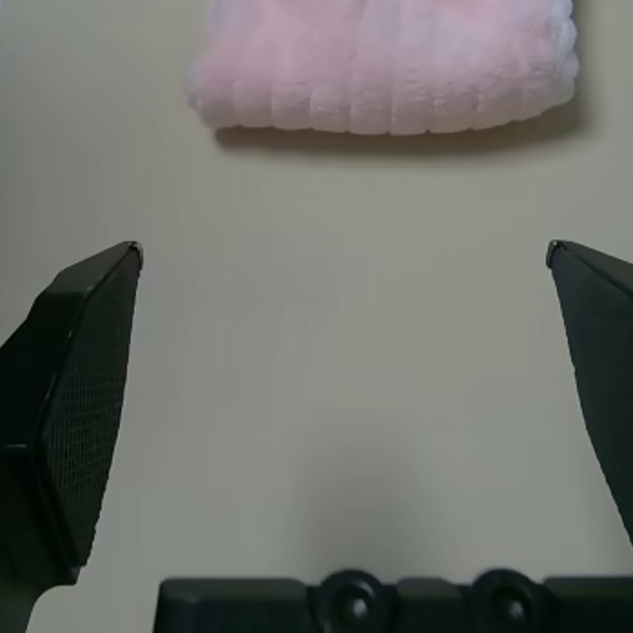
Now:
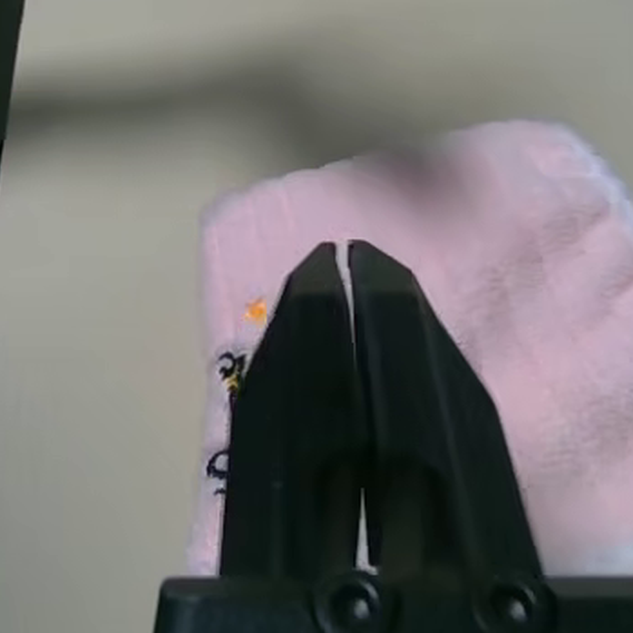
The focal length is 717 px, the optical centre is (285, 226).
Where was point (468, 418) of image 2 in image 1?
on the gripper
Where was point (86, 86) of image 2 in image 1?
out of view
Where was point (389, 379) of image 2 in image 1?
on the gripper
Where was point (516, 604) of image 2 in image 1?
on the gripper
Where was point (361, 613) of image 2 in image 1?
on the gripper
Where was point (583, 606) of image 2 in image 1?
on the gripper
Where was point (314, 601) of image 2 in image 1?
on the gripper
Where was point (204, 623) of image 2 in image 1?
on the gripper
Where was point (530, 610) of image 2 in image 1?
on the gripper
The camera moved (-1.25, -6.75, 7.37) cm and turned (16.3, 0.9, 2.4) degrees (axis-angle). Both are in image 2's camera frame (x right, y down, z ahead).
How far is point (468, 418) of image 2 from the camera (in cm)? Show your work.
Same point in image 1: it moves with the camera, so can't triangulate
Estimated depth ≈ 8.7 cm
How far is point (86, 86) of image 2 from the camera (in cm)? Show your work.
Same point in image 1: out of view, so can't triangulate
Estimated depth ≈ 37.4 cm
